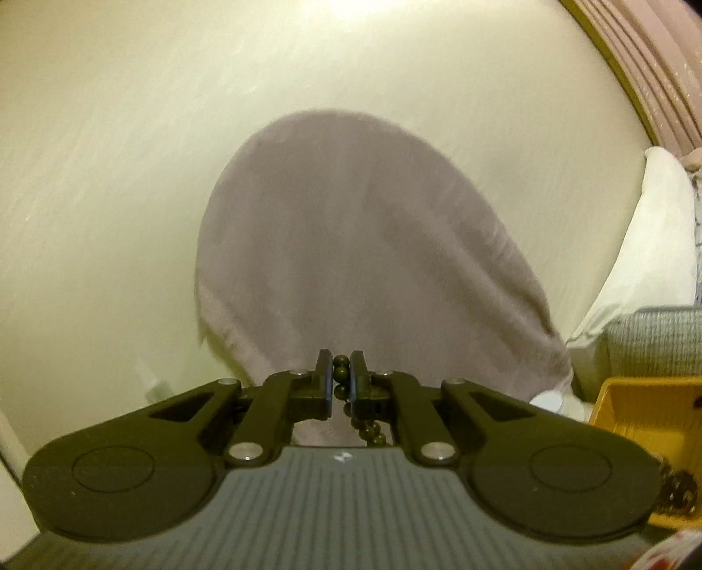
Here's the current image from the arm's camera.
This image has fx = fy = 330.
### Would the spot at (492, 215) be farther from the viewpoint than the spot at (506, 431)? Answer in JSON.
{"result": true}

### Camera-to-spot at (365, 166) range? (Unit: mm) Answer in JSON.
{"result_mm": 382}

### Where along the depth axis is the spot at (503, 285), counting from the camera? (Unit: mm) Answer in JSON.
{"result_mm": 443}

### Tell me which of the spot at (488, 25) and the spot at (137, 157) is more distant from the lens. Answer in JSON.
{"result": "spot at (488, 25)"}

